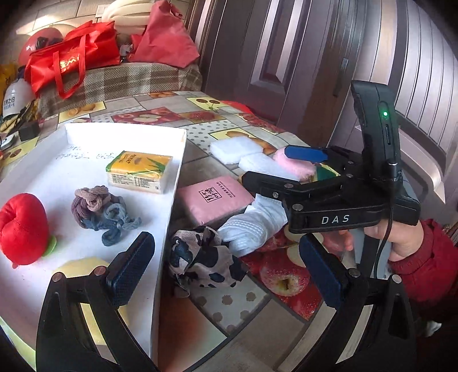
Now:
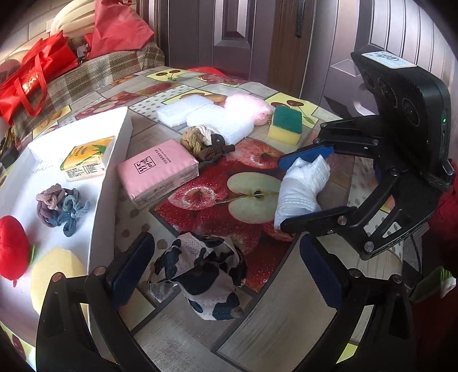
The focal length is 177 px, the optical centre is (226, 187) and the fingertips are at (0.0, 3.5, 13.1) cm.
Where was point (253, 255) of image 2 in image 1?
[305, 292]
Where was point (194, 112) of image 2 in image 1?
[248, 156]
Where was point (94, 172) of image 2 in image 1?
[145, 188]
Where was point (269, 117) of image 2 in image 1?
[311, 177]
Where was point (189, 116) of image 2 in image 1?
[244, 158]
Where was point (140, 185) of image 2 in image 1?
[210, 213]
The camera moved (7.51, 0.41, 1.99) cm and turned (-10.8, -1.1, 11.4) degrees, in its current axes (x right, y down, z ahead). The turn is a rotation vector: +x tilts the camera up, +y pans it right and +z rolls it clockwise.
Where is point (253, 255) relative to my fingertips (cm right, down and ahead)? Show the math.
In image 1: (305, 292)
Lens distortion: too large to triangulate
Estimated depth ~ 13.3 cm
Right of the camera ~ 2.2 cm
Down from the camera ~ 5.5 cm
From the fingertips = (right, down, depth) - fingertips = (2.2, 5.5, 13.3) - (0.0, 3.5, 13.1) = (2.2, 2.0, 0.2) cm
Would the fingertips close on that exact spot? no
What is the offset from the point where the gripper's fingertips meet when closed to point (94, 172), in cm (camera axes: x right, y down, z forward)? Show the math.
In image 1: (145, 188)
Lens distortion: too large to triangulate
Estimated depth ~ 16.9 cm
Right of the camera ~ -15.9 cm
Down from the camera ~ -1.8 cm
From the fingertips = (right, down, depth) - fingertips = (-15.9, -1.8, 16.9) - (0.0, 3.5, 13.1) = (-15.9, -5.3, 3.8) cm
Would the fingertips close on that exact spot? no
